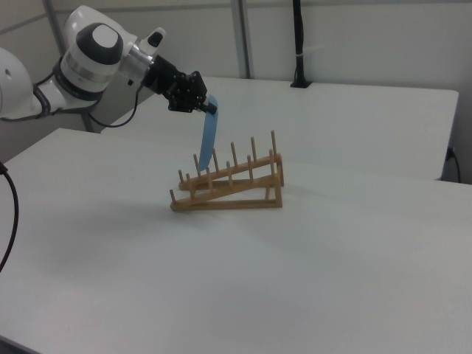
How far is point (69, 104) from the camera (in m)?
0.897
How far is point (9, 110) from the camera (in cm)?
69.3
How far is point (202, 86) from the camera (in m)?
1.016
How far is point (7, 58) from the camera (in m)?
0.675
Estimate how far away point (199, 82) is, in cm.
99.9
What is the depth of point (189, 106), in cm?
105.0
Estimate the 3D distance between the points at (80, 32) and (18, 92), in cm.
23.5
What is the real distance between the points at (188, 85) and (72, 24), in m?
0.264
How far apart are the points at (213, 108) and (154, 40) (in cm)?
19.9
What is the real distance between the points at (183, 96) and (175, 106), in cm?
4.0
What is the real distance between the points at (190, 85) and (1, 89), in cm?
43.4
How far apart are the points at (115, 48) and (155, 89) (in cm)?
14.5
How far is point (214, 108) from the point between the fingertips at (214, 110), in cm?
0.8
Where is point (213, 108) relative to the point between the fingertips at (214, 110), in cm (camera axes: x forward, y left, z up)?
-1.5, 0.1, 0.3
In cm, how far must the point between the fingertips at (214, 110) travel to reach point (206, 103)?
3.2
